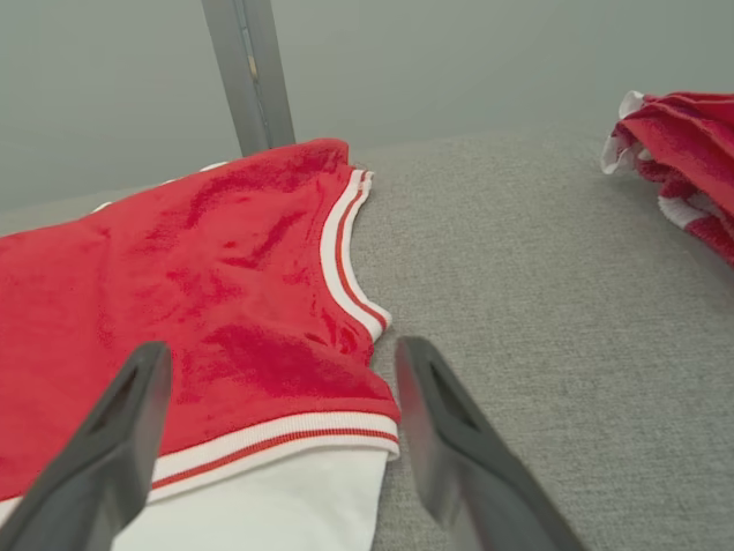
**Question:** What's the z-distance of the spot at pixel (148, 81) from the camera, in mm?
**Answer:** 690 millimetres

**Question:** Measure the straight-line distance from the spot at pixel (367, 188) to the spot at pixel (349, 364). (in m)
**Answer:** 0.165 metres

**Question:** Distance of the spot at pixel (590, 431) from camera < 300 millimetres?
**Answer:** yes

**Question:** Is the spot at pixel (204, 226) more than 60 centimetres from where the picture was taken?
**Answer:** no

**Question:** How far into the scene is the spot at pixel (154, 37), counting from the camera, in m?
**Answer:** 0.665 metres

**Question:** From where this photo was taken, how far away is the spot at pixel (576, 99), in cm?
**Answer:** 76.4 centimetres

